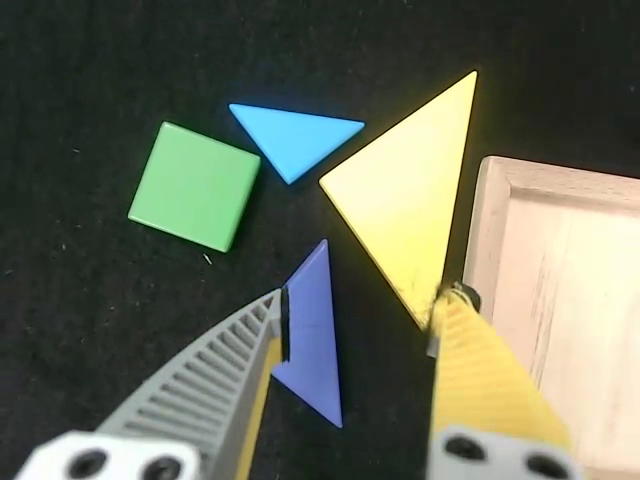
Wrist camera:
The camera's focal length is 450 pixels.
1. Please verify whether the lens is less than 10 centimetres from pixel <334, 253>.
No.
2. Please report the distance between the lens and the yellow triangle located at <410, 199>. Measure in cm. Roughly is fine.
Approximately 16 centimetres.
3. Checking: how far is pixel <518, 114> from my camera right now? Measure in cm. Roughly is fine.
Approximately 17 centimetres.
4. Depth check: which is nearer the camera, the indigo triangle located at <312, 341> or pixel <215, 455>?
Pixel <215, 455>.
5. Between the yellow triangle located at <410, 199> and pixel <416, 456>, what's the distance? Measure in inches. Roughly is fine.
Approximately 4 inches.
